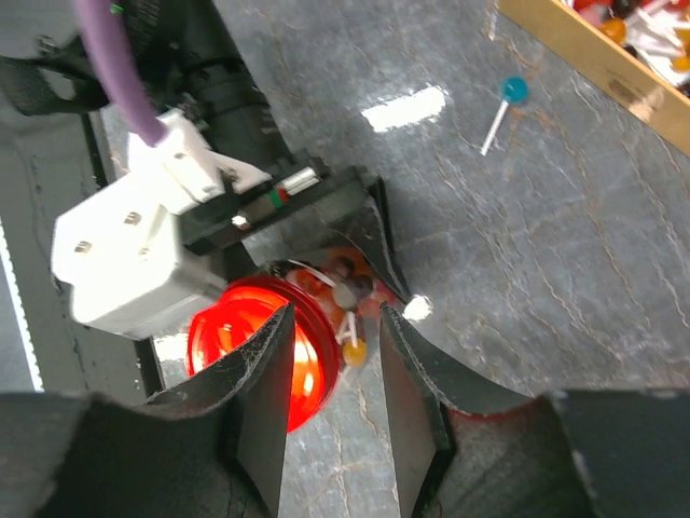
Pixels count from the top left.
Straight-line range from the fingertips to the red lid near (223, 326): 52 mm.
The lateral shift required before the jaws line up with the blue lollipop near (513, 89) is 98 mm to the right.
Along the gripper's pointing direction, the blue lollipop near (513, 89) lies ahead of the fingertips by 143 mm.
